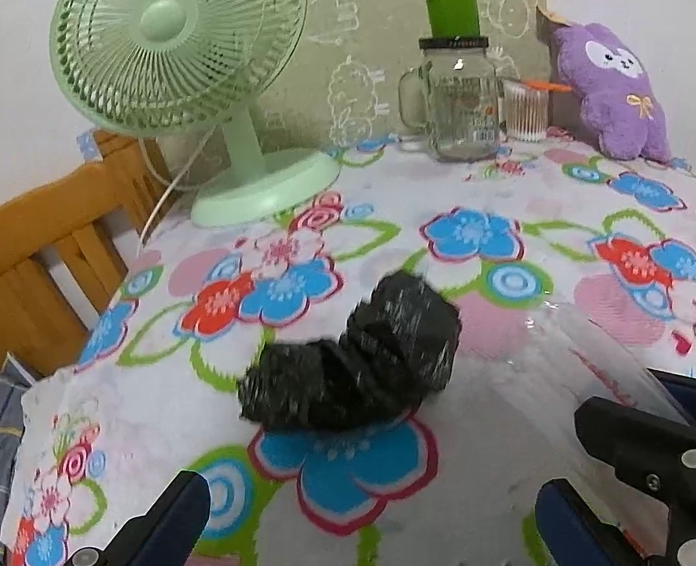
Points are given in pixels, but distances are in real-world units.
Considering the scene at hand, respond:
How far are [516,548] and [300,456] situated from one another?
0.331 feet

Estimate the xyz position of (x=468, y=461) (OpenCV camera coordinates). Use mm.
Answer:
(50, 72, 146)

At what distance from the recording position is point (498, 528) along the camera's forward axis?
11.9cm

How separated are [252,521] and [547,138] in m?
0.534

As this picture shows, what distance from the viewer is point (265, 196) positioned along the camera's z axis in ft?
1.262

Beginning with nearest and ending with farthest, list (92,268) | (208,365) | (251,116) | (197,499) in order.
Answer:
(197,499)
(208,365)
(251,116)
(92,268)

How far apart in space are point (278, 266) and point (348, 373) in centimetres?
15.4

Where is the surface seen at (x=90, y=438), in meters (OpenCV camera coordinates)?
(-0.164, 0.087, 0.196)

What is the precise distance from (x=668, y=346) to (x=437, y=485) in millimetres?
154

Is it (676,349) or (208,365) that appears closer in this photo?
(676,349)

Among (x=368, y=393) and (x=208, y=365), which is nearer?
(x=368, y=393)

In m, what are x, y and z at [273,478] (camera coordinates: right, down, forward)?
(-0.034, 0.084, 0.156)

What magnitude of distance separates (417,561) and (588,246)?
0.239m

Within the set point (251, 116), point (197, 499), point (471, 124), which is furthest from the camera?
point (251, 116)

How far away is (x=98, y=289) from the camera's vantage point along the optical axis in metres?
0.578

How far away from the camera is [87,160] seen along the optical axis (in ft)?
1.563

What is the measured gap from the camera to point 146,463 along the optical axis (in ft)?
0.572

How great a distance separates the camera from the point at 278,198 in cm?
38.6

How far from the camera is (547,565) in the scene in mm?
102

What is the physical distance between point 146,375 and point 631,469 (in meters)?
0.258

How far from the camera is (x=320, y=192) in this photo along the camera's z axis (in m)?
0.403

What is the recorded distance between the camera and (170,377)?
0.224 m

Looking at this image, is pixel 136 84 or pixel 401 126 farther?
pixel 401 126
